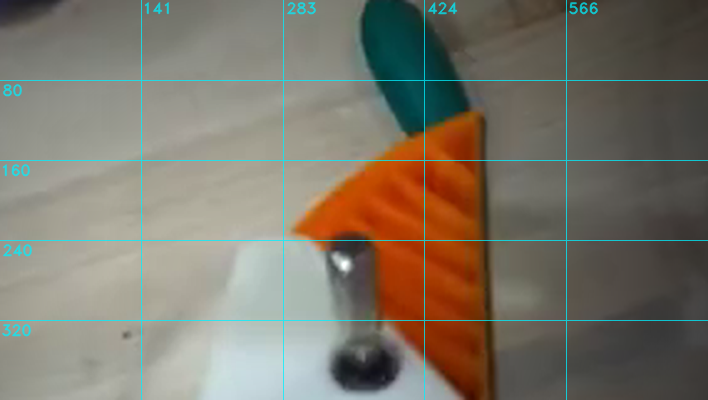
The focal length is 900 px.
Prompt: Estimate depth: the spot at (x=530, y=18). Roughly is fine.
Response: 43 cm

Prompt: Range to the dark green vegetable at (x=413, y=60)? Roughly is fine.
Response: 40 cm

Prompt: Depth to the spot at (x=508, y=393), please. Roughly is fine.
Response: 40 cm

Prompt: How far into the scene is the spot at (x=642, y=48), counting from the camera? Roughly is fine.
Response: 42 cm

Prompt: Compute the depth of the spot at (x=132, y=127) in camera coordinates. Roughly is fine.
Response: 45 cm

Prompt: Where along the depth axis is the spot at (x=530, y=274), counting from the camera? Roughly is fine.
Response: 41 cm

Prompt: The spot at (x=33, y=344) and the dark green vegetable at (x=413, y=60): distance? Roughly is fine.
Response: 21 cm

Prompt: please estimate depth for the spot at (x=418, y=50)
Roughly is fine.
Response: 40 cm

